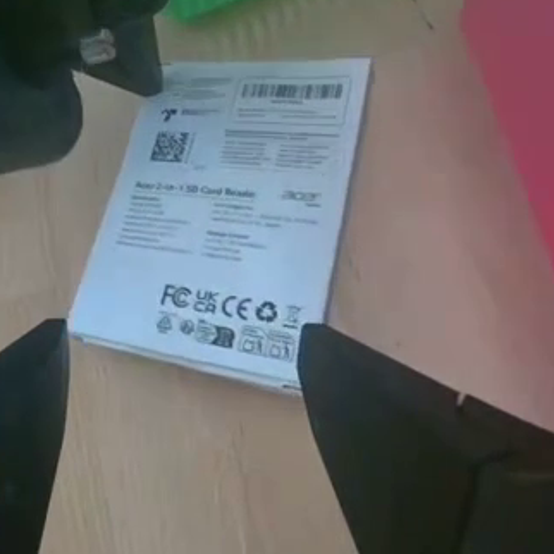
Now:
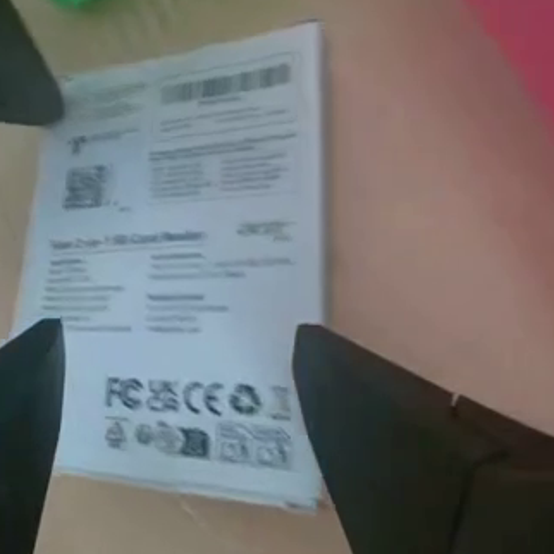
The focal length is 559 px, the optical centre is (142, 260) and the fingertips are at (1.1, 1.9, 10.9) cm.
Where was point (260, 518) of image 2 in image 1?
[261, 393]
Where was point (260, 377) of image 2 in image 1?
[281, 298]
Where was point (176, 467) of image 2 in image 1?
[206, 352]
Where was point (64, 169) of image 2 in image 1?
[155, 130]
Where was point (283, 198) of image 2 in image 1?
[320, 178]
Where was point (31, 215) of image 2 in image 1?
[123, 160]
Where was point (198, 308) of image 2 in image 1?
[243, 244]
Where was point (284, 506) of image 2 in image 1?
[280, 387]
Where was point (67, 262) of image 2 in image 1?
[147, 198]
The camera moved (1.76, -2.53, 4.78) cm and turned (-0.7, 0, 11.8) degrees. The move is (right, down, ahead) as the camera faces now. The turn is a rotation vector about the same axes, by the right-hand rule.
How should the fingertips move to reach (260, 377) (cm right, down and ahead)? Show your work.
Same point in image 1: (281, 298)
Lens distortion: small
Without the rotation = (281, 298) rotated by (0.7, 0, -11.8) degrees = (285, 262)
Parallax in y = 262 − 377 = -115 px
Pixels from centre = 262 − 260 = 2 px
Depth = (focal length × move down − pixels from centre × move ahead) / parallax = (559 × (-2.53) − 2 × 4.78) / (-115) = (-1414.27 − 9.56) / (-115) = -1423.83 / (-115) = 12.4 cm
Right of the camera = (x − centre x) × depth / focal length = (260 − 142) × 12.4 / 559 = 2.6 cm
Down from the camera = (y − centre y) × depth / focal length = (377 − 260) × 12.4 / 559 = 2.6 cm
Offset = (right, down, depth) − fingertips = (2.6, 2.6, 12.4) − (1.1, 1.9, 10.9) = (1.5, 0.7, 1.5) cm
Would closing now pinch that exact spot? maybe
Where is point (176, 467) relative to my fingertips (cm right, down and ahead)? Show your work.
Same point in image 1: (206, 352)
Lens distortion: small
Without the rotation = (206, 352) rotated by (0.7, 0, -11.8) degrees = (223, 330)
Parallax in y = 330 − 467 = -137 px
Pixels from centre = 330 − 260 = 70 px
Depth = (focal length × move down − pixels from centre × move ahead) / parallax = (559 × (-2.53) − 70 × 4.78) / (-137) = (-1414.27 − 334.6) / (-137) = -1748.87 / (-137) = 12.8 cm
Right of the camera = (x − centre x) × depth / focal length = (176 − 142) × 12.8 / 559 = 0.8 cm
Down from the camera = (y − centre y) × depth / focal length = (467 − 260) × 12.8 / 559 = 4.7 cm
Offset = (right, down, depth) − fingertips = (0.8, 4.7, 12.8) − (1.1, 1.9, 10.9) = (-0.3, 2.8, 1.9) cm
Would closing now pinch that exact spot? no
